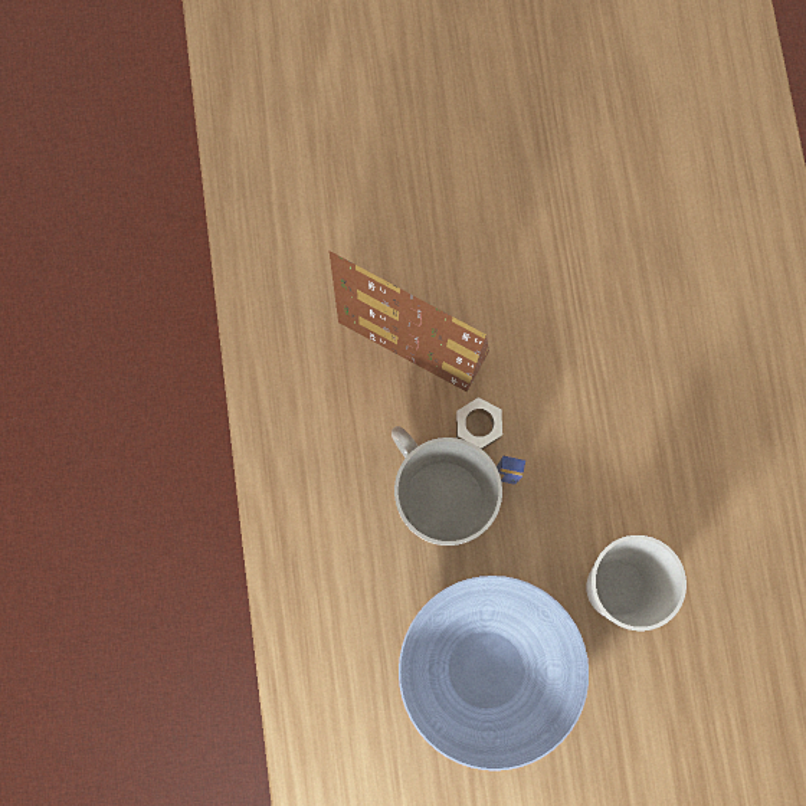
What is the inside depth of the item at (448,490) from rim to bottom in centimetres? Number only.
7.4

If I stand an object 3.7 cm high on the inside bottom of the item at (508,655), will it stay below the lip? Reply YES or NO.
YES

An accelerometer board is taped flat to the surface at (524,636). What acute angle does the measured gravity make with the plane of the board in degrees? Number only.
43

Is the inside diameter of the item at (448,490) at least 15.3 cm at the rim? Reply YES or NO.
NO

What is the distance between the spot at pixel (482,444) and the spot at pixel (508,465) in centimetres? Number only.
4.9

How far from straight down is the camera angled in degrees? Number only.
11

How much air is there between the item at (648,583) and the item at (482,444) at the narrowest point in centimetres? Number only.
13.3

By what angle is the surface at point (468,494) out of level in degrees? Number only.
0

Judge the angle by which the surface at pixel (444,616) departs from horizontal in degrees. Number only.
56

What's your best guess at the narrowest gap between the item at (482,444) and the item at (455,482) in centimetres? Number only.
1.5

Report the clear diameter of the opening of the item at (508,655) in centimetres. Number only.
14.7

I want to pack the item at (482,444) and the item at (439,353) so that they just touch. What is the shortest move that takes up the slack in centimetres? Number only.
1.2

